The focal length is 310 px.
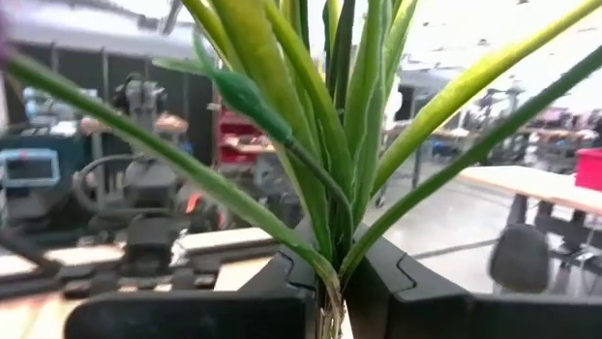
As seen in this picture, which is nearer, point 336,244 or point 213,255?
point 336,244

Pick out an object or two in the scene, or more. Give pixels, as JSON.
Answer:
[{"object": "long leaves", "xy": [309, 111]}]

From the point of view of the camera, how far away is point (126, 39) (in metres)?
4.17

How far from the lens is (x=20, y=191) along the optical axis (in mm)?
2177

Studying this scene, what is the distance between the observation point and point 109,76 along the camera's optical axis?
3.98m

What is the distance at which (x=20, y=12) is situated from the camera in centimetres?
387.5

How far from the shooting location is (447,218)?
3.62m

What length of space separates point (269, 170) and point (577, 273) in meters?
3.12

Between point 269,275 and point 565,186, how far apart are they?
224.5 cm

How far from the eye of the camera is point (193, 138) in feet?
14.95

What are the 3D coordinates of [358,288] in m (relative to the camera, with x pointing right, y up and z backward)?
(0.014, -0.030, -0.078)

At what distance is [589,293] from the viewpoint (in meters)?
2.10

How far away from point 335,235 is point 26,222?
116.83 inches

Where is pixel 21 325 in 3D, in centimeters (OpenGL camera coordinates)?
(-46.4, -26.0, -51.4)

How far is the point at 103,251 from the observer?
744mm

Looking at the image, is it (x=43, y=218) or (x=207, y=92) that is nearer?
(x=43, y=218)

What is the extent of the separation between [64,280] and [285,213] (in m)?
1.89

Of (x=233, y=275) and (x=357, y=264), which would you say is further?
(x=233, y=275)
